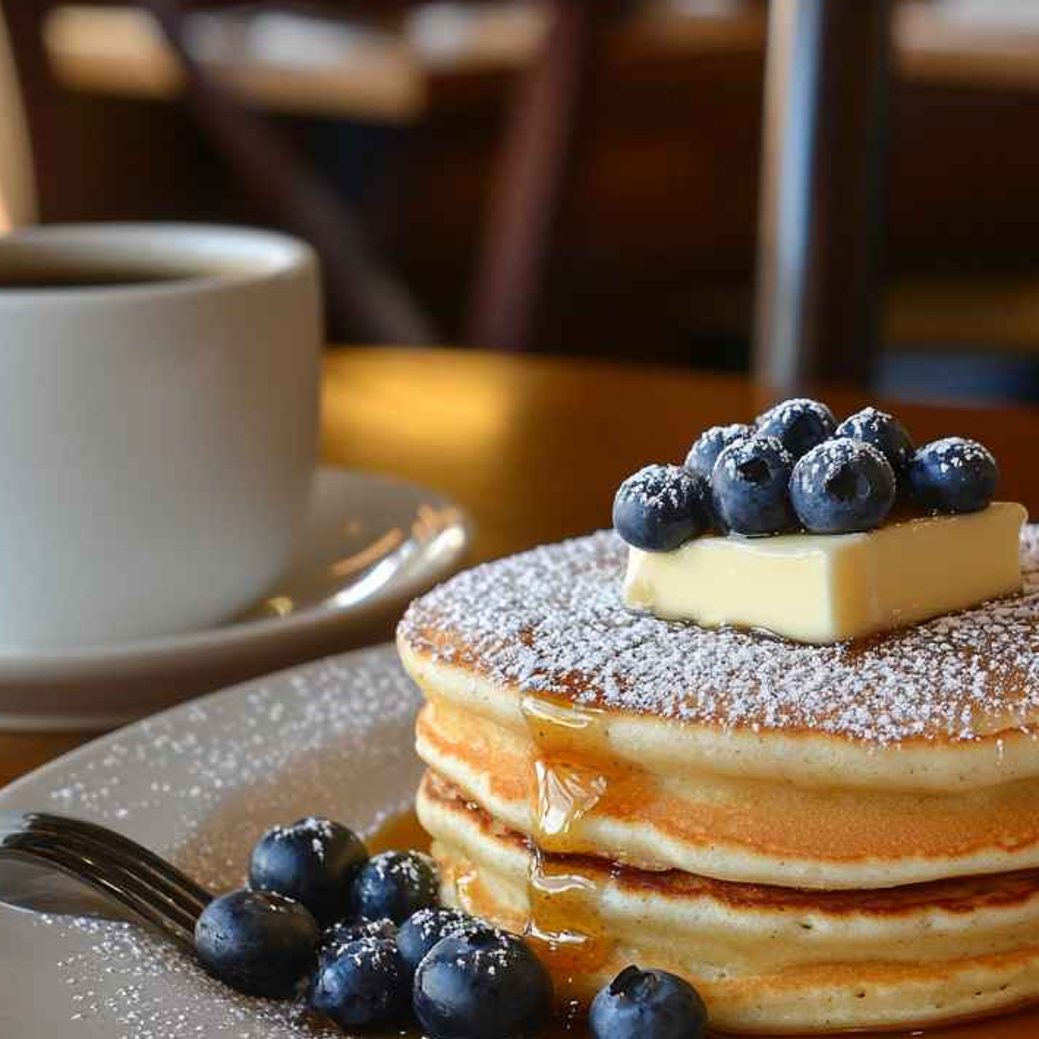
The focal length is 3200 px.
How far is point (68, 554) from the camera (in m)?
0.590
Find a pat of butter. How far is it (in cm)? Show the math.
Pixel: (836, 578)
Endpoints: (623, 597), (1016, 559)
Size in pixels = sqrt((1016 - 623)**2 + (597 - 559)**2) = 395 px
Physical size ~ 5.9 cm
Distance from the camera = focal length * physical size / size in pixels = 3200 * 5.9 / 395 = 47.8 cm
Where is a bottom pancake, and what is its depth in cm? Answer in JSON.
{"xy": [855, 926], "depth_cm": 45.6}
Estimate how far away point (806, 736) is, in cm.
44.5
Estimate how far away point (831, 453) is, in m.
0.475
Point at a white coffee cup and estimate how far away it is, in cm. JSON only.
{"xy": [49, 427], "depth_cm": 58.4}
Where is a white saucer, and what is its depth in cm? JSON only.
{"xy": [60, 686], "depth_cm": 54.7}
